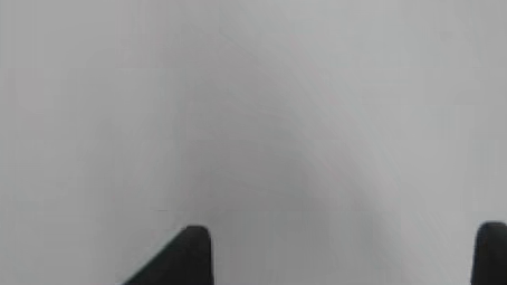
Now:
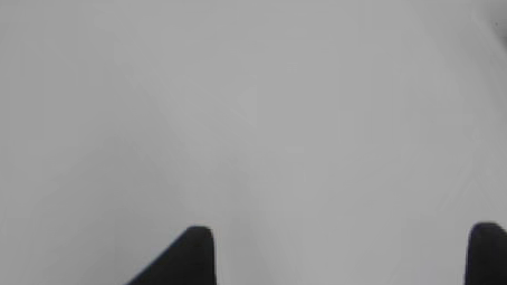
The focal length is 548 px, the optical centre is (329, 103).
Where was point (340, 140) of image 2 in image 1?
[378, 215]
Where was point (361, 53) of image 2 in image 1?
[405, 36]
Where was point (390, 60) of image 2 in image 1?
[453, 48]
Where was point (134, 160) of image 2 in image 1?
[68, 273]
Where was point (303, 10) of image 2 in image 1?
out of view
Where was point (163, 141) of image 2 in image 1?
[108, 234]
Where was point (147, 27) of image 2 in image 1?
[67, 15]
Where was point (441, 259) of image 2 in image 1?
out of view
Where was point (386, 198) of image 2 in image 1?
out of view
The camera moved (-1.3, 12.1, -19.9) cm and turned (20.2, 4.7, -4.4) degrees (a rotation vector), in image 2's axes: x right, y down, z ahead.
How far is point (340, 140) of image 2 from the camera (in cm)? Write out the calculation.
Match in image 1: (378, 215)
Lens distortion: small
Corrected for the turn = (378, 215) rotated by (-20.2, -4.7, 4.4) degrees = (318, 444)
Shift in y = 444 - 140 = 304 px
Pixels from centre = 444 - 103 = 341 px
Depth = (focal length * move down - pixels from centre * move ahead) / shift = (548 * 12.1 - 341 * (-19.9)) / 304 = (6630.8 - (-6785.9)) / 304 = 13416.7 / 304 = 44.1 cm
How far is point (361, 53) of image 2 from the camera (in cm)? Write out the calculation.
Match in image 1: (405, 36)
Lens distortion: small
Corrected for the turn = (405, 36) rotated by (-20.2, -4.7, 4.4) degrees = (358, 236)
Shift in y = 236 - 53 = 183 px
Pixels from centre = 236 - 103 = 133 px
Depth = (focal length * move down - pixels from centre * move ahead) / shift = (548 * 12.1 - 133 * (-19.9)) / 183 = (6630.8 - (-2646.7)) / 183 = 9277.5 / 183 = 50.7 cm
